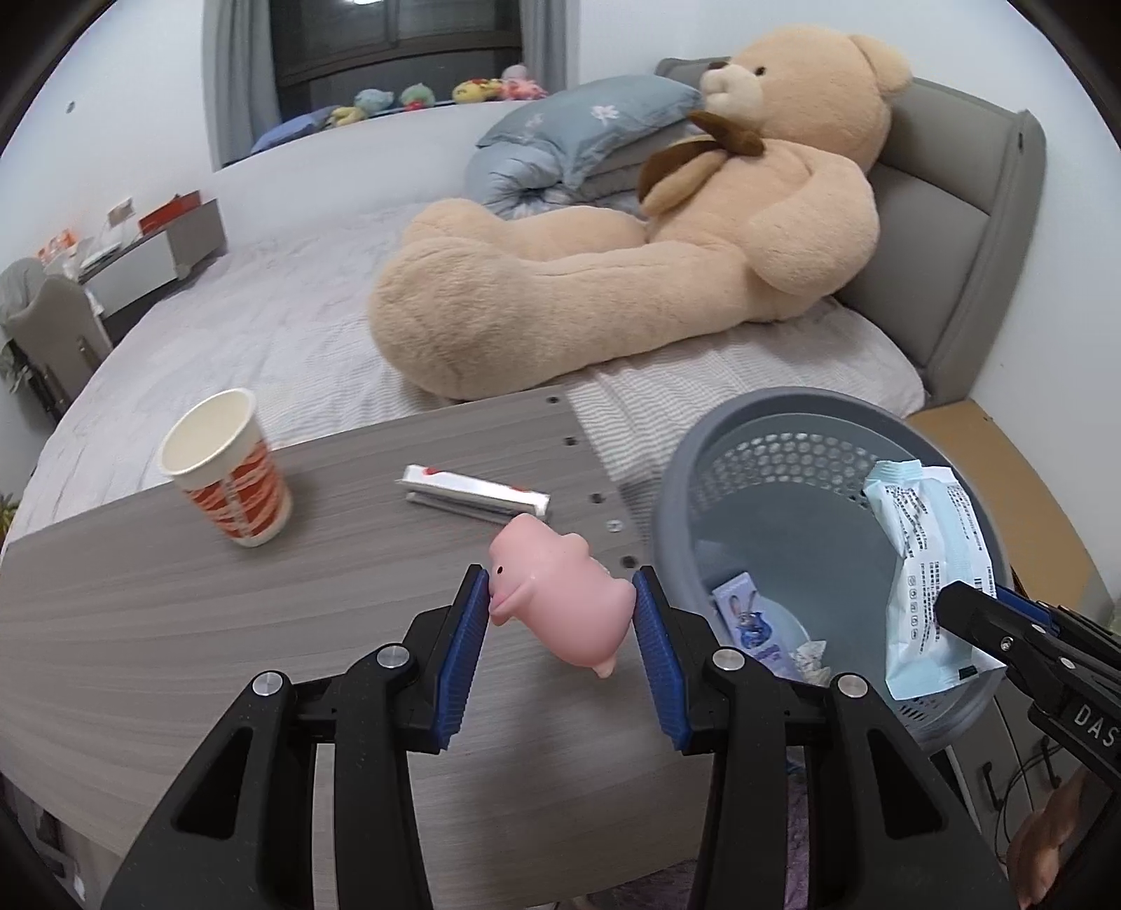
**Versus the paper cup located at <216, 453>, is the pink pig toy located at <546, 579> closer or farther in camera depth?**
Closer

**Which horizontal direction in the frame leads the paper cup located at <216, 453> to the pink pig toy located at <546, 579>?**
Right

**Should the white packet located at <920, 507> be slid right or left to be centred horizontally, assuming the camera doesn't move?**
Left

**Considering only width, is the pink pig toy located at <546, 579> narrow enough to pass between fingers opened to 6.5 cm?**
Yep

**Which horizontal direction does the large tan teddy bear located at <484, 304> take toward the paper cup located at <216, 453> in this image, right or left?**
Left

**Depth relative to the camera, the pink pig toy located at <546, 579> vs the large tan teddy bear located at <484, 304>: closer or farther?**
Closer

